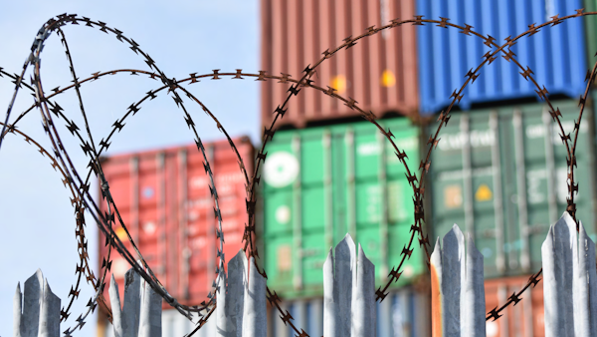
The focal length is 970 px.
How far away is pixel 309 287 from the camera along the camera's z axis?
2983 cm

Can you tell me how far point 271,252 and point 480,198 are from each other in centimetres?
690

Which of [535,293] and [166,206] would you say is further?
[166,206]

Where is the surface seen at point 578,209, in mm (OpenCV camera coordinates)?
(8029, 1184, 27797)

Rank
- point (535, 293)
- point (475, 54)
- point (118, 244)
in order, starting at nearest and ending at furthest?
point (118, 244) < point (535, 293) < point (475, 54)

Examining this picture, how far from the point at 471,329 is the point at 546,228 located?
73.7 feet

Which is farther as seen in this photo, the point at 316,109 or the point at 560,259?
the point at 316,109

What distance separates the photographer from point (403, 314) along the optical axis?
27906mm

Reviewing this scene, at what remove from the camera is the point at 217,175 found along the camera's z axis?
32.2 meters

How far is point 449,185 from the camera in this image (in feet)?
96.7

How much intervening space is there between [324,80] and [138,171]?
7.18 metres

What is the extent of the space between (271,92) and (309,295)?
7990 millimetres

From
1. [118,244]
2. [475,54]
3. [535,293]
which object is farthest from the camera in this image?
[475,54]

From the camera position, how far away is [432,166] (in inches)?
1191

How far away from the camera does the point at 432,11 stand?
32.6m

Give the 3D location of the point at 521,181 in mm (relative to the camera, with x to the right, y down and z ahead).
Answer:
(6601, 397, 28656)

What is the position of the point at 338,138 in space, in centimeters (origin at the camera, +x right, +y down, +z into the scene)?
(131, -99, 3159)

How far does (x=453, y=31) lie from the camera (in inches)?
1264

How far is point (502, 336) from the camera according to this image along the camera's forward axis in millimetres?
26797

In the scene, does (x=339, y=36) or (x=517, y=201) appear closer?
(x=517, y=201)

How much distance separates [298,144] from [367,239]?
13.8 ft

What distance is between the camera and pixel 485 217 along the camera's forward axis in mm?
28797

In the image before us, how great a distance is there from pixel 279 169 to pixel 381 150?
138 inches
